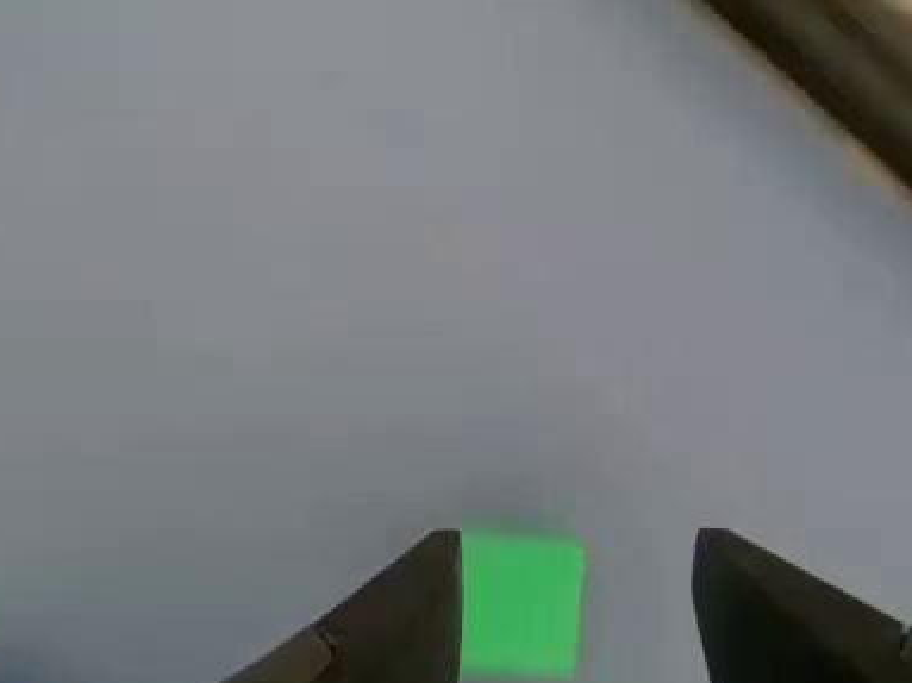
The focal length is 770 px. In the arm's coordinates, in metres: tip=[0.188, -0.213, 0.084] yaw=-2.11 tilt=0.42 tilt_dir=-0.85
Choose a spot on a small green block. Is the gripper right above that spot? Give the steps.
Small green block: pixel (520, 600)
Going straight down, the gripper lands at: (503, 516)
Gap right in the image ~ -0.001 m
Gap up in the image ~ -0.014 m
Image right, in the arm's axes = (cos(yaw), sin(yaw)) = (cos(-2.11), sin(-2.11)) = (-0.513, -0.858)
Image up, in the arm's axes = (-sin(yaw), cos(yaw)) = (0.858, -0.513)
Move = gap right * image right + gap up * image up = -0.001 * (-0.513, -0.858) + (-0.014) * (0.858, -0.513) = (-0.011, 0.008) m
Target = tip + move = (0.188, -0.213) + (-0.011, 0.008) = (0.177, -0.205) m
Distance to move = sqrt((-0.011)**2 + 0.008**2) = 0.014 m
Lined up (within 0.02 m)? 0.014 < 0.02, so yes
